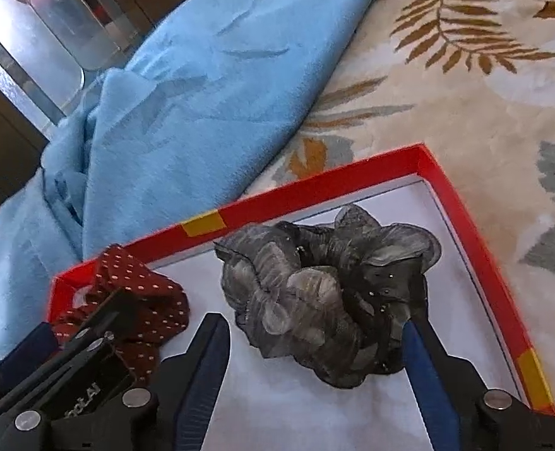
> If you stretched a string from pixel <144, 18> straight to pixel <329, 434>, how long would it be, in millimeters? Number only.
1023
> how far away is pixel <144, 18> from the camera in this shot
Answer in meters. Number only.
0.869
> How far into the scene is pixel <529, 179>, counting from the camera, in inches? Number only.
7.5
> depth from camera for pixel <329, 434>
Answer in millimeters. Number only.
156
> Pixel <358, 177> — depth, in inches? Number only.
8.5
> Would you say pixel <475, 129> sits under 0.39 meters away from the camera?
Yep
